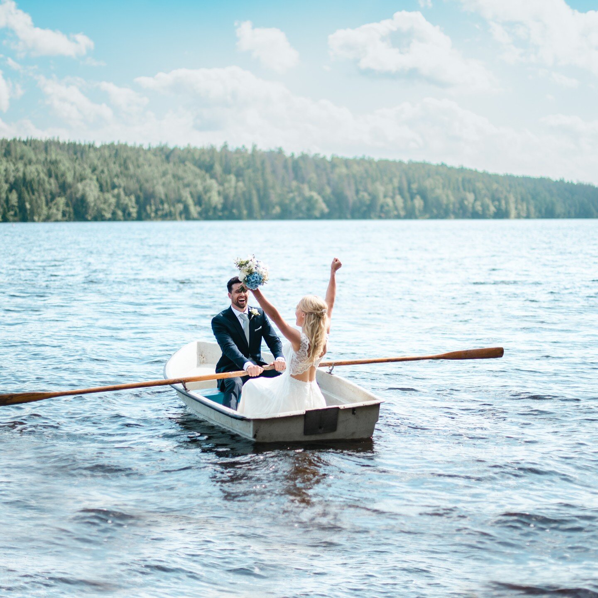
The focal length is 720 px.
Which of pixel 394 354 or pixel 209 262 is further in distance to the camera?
pixel 209 262

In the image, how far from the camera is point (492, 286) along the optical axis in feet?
89.7

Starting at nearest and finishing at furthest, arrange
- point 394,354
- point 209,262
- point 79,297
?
point 394,354
point 79,297
point 209,262

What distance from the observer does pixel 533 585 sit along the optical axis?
16.4ft

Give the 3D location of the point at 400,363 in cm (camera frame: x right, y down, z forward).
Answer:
(188, 120, 1334)

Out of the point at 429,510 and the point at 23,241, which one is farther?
the point at 23,241

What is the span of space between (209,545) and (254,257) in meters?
3.12

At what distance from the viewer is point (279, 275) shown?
33.6 m

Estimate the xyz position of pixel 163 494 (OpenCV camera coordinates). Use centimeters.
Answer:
(-126, 181, 671)

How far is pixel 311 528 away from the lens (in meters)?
5.96

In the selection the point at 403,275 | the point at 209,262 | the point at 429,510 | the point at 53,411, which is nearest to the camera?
the point at 429,510

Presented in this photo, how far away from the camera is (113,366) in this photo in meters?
12.8

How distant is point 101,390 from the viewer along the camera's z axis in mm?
8570

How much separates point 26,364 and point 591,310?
15010 mm

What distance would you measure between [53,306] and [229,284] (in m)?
14.2

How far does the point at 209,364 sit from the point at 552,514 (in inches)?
253

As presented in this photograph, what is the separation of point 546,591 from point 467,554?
68 cm

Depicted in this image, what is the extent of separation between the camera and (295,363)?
24.7ft

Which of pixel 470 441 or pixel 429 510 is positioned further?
pixel 470 441

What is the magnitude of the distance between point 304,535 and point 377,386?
18.6 ft

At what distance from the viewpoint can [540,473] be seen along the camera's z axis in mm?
7137

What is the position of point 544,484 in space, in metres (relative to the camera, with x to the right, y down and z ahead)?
(2.32, 1.76, 6.83)

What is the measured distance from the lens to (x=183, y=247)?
57.2 metres
